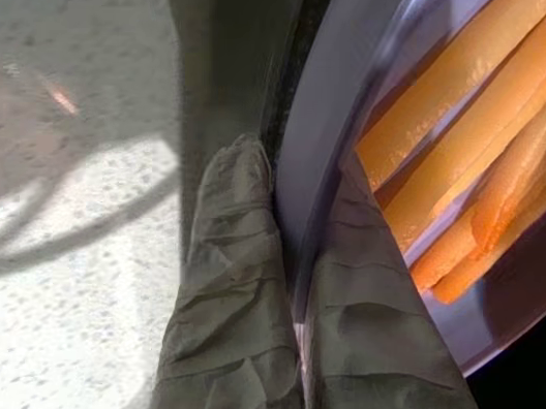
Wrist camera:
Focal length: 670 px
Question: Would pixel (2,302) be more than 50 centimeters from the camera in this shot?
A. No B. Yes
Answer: A

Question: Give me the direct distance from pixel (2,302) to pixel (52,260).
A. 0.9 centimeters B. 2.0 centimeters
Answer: B

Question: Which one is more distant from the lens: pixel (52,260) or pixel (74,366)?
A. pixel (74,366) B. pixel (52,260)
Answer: A

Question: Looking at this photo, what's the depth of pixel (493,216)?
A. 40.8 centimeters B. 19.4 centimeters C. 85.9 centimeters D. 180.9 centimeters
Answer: B

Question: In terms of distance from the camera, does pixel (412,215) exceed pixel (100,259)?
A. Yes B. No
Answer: B

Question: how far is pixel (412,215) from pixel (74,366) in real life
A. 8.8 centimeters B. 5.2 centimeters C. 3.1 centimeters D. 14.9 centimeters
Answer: D

